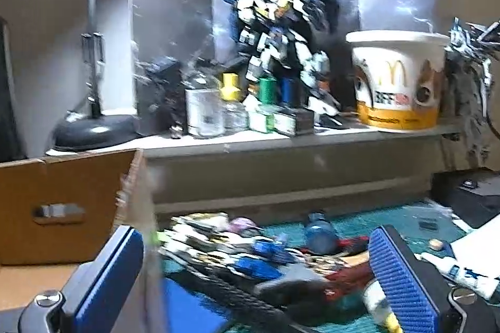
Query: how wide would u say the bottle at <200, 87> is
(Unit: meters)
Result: About 0.050 meters, judging by the image.
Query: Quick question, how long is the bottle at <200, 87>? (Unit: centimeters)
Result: 9.6 centimeters.
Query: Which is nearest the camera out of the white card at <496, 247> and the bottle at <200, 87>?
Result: The white card.
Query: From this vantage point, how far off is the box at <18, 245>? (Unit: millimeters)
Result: Looks like 353 millimeters.
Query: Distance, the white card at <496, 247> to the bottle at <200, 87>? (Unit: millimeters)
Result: Best guess: 457 millimeters.
